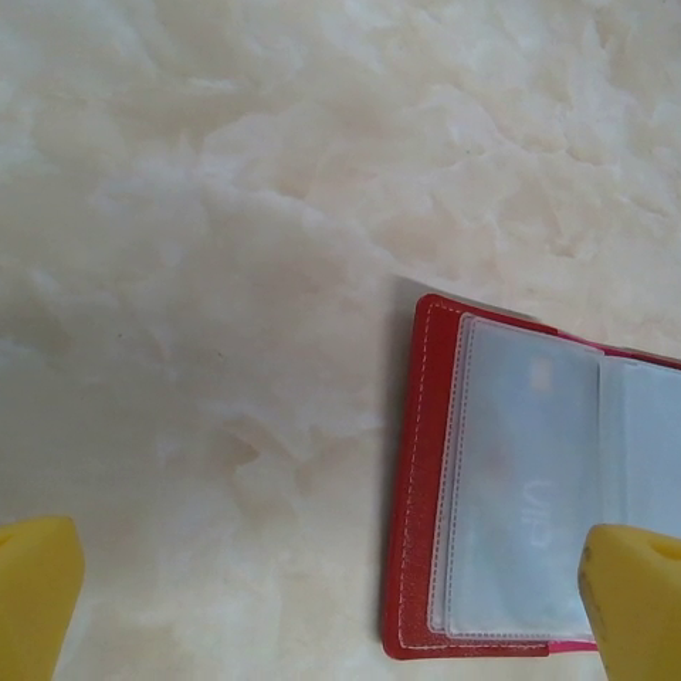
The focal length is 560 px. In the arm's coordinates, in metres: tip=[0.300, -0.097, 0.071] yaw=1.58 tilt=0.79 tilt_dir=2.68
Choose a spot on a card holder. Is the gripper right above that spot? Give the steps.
Card holder: at (549, 484)
Where the gripper would land: (235, 522)
Gap right in the image ≈ 0.097 m
Gap up in the image ≈ 0.010 m
Image right, in the arm's axes = (cos(yaw), sin(yaw)) = (cos(1.58), sin(1.58)) = (-0.009, 1.000)
Image up, in the arm's axes = (-sin(yaw), cos(yaw)) = (-1.000, -0.009)
Move = gap right × image right + gap up × image up = 0.097 × (-0.009, 1.000) + 0.010 × (-1.000, -0.009) = (-0.011, 0.097) m
Goal = tip + move = (0.300, -0.097) + (-0.011, 0.097) = (0.289, 0.000) m
Length of the move = √((-0.011)² + 0.097²) = 0.098 m
Lined up (within 0.02 m)? 0.098 ≥ 0.02, so no
